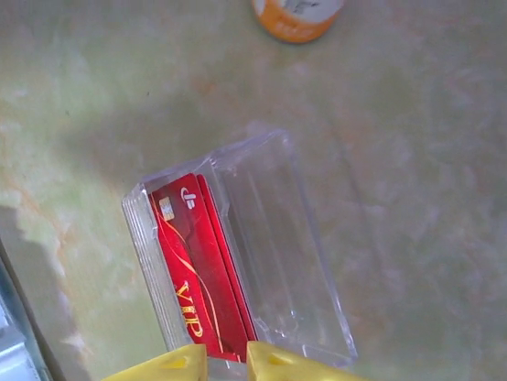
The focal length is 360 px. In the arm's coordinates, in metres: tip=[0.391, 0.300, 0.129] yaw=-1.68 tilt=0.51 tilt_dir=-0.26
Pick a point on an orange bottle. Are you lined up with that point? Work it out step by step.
Orange bottle: pixel (294, 20)
Going straight down, the gripper lands at: (213, 309)
Offset right in the image: about 0.048 m
Offset up in the image: about 0.150 m
Image right, in the arm's axes = (cos(yaw), sin(yaw)) = (cos(-1.68), sin(-1.68)) = (-0.109, -0.994)
Image up, in the arm's axes = (-sin(yaw), cos(yaw)) = (0.994, -0.109)
Move = offset right * image right + offset up * image up = 0.048 * (-0.109, -0.994) + 0.150 * (0.994, -0.109) = (0.144, -0.064) m
Goal = tip + move = (0.391, 0.300) + (0.144, -0.064) = (0.535, 0.236) m
Length of the move = sqrt(0.144^2 + (-0.064)^2) = 0.158 m
Lined up (within 0.02 m)? 0.158 >= 0.02, so no
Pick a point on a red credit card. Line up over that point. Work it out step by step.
Red credit card: pixel (192, 249)
Going straight down, the gripper lands at: (213, 309)
Offset right in the image: about -0.009 m
Offset up in the image: about 0.028 m
Image right, in the arm's axes = (cos(yaw), sin(yaw)) = (cos(-1.68), sin(-1.68)) = (-0.109, -0.994)
Image up, in the arm's axes = (-sin(yaw), cos(yaw)) = (0.994, -0.109)
Move = offset right * image right + offset up * image up = -0.009 * (-0.109, -0.994) + 0.028 * (0.994, -0.109) = (0.029, 0.006) m
Goal = tip + move = (0.391, 0.300) + (0.029, 0.006) = (0.420, 0.306) m
Length of the move = sqrt(0.029^2 + 0.006^2) = 0.030 m
Lined up before the move (within 0.02 m)? 0.030 >= 0.02, so no
